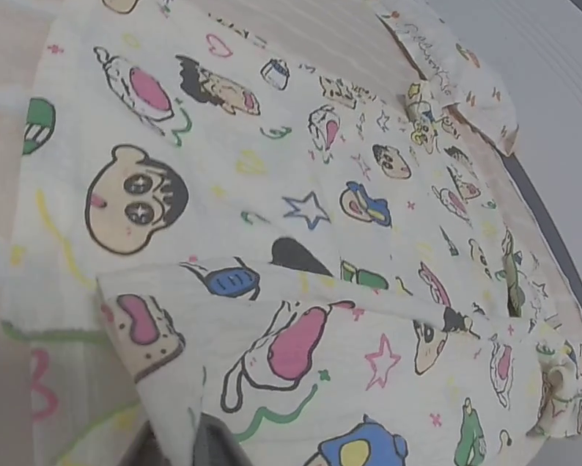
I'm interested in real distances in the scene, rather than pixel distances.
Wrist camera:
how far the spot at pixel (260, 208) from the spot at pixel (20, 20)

155 mm

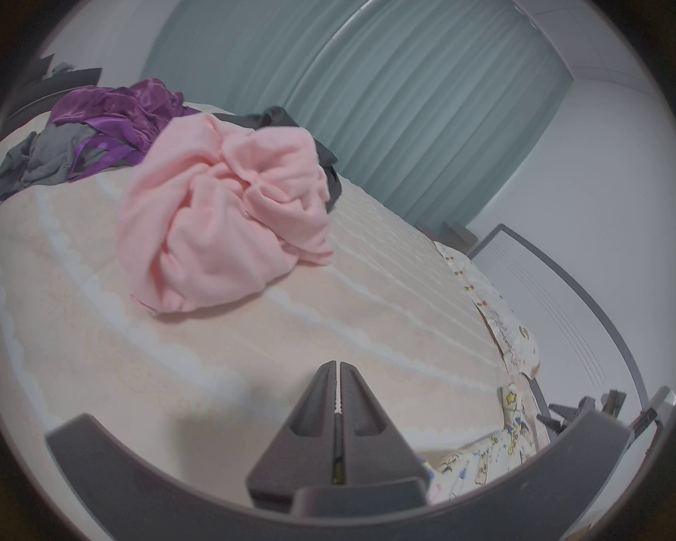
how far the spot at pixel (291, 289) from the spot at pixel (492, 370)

458 mm

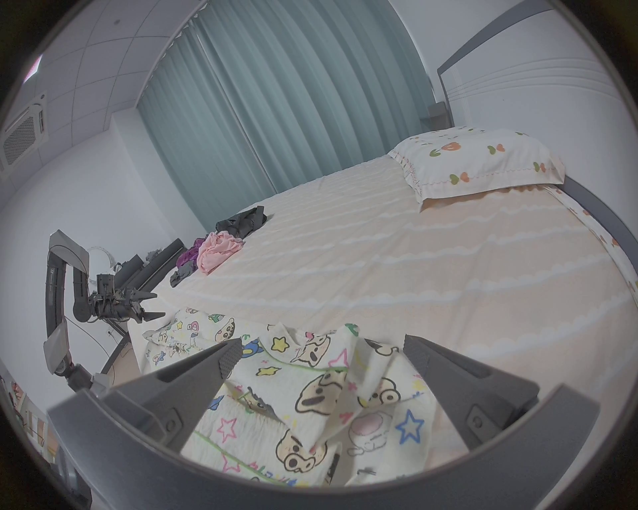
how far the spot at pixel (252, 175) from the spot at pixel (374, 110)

1326 mm

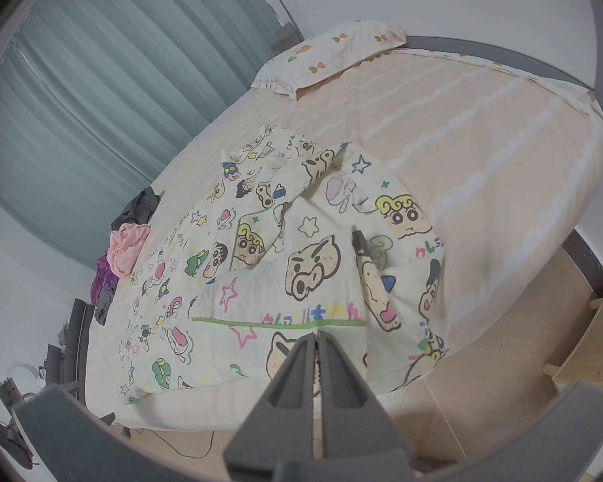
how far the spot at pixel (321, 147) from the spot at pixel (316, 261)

198 mm

